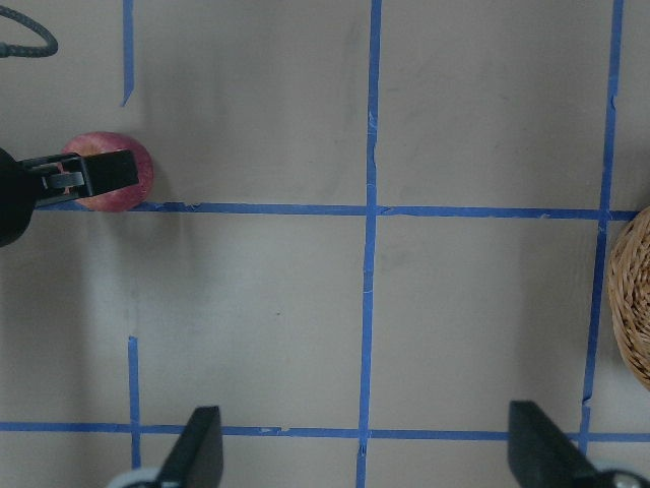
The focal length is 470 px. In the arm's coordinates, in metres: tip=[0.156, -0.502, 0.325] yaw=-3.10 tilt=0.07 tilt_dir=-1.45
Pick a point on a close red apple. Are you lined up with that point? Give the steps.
Close red apple: pixel (93, 142)
Going straight down, the gripper lands at: (341, 285)
Offset right in the image: about -0.221 m
Offset up in the image: about 0.141 m
Image right, in the arm's axes = (cos(yaw), sin(yaw)) = (cos(-3.10), sin(-3.10)) = (-0.999, -0.042)
Image up, in the arm's axes = (-sin(yaw), cos(yaw)) = (0.042, -0.999)
Move = offset right * image right + offset up * image up = -0.221 * (-0.999, -0.042) + 0.141 * (0.042, -0.999) = (0.227, -0.132) m
Target = tip + move = (0.156, -0.502) + (0.227, -0.132) = (0.383, -0.634) m
Length of the move = sqrt(0.227^2 + (-0.132)^2) = 0.263 m
Lined up (within 0.02 m)? 0.263 >= 0.02, so no
